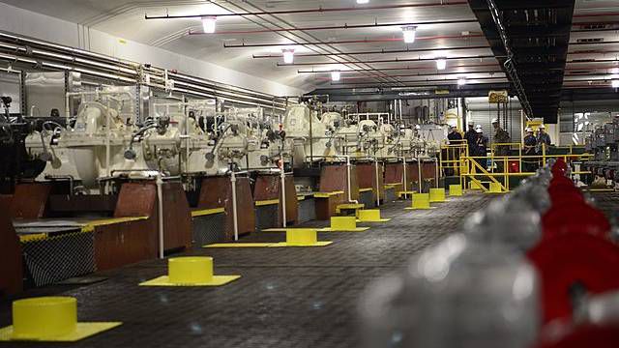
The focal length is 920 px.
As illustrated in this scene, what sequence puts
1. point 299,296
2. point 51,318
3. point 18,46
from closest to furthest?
1. point 51,318
2. point 299,296
3. point 18,46

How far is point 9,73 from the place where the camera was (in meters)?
13.6

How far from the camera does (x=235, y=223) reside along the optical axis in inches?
433

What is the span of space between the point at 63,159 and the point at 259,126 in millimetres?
3690

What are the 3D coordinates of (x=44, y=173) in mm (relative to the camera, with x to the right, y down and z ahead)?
(-2940, -5, 10188)

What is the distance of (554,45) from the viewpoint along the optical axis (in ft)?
48.5

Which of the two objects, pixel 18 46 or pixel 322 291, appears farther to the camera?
pixel 18 46

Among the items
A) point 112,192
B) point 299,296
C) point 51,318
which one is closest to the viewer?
point 51,318

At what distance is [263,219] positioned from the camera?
1262 centimetres

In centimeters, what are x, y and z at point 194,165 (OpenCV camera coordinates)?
(-139, -10, 1113)

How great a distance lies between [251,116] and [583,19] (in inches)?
336

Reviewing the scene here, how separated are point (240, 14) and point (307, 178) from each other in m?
3.37

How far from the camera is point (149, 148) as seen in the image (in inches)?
386

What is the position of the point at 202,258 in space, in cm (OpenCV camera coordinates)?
(-80, 63, 688)

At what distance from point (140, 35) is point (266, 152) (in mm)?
5936

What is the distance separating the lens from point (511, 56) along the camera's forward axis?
49.7 feet

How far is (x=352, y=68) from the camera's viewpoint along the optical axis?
25984 millimetres

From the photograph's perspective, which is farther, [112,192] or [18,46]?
[18,46]

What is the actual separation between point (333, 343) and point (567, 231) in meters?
2.06

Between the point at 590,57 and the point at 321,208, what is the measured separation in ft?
42.8

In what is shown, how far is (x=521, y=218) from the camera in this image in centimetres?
255

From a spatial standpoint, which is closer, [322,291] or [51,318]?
[51,318]

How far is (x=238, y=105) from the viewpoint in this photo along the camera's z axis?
2277cm
